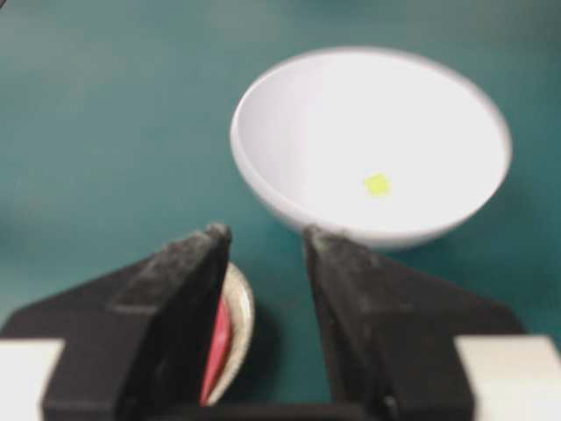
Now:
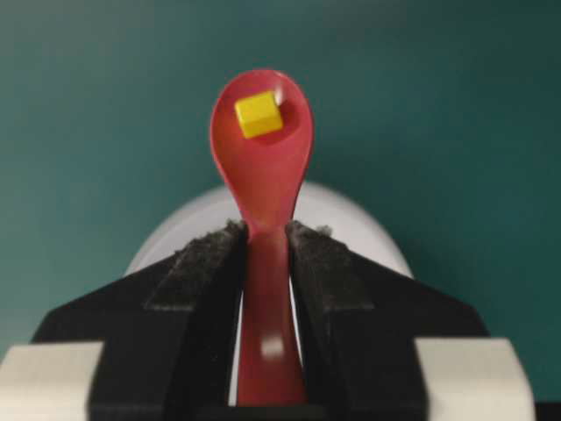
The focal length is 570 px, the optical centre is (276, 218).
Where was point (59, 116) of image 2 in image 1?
[209, 19]
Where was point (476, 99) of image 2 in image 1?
[559, 91]
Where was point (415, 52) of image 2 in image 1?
[514, 52]
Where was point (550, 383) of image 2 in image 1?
out of view
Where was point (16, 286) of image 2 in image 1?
[136, 111]
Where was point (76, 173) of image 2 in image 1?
[212, 56]
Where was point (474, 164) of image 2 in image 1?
[550, 130]
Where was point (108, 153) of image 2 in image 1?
[243, 50]
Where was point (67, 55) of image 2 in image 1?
out of view
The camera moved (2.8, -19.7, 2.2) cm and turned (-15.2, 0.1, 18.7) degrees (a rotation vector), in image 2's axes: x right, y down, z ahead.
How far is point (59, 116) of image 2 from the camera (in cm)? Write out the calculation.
Same point in image 1: (209, 19)
Lens distortion: small
Without the rotation = (209, 19) rotated by (15.2, -0.1, -18.7) degrees = (104, -131)
Disparity in y = -131 - 116 = -247 px
Pixels from centre = -131 - 218 = -349 px
Depth = (focal length · move down - pixels from centre · move ahead) / disparity = (570 · (-19.7) - (-349) · 2.2) / (-247) = (-11229 - (-767.8)) / (-247) = -10461.2 / (-247) = 42.4 cm
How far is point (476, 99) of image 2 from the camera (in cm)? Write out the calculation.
Same point in image 1: (559, 91)
Lens distortion: small
Without the rotation = (559, 91) rotated by (15.2, -0.1, -18.7) degrees = (504, -179)
Disparity in y = -179 - 99 = -278 px
Pixels from centre = -179 - 218 = -397 px
Depth = (focal length · move down - pixels from centre · move ahead) / disparity = (570 · (-19.7) - (-397) · 2.2) / (-278) = (-11229 - (-873.4)) / (-278) = -10355.6 / (-278) = 37.3 cm
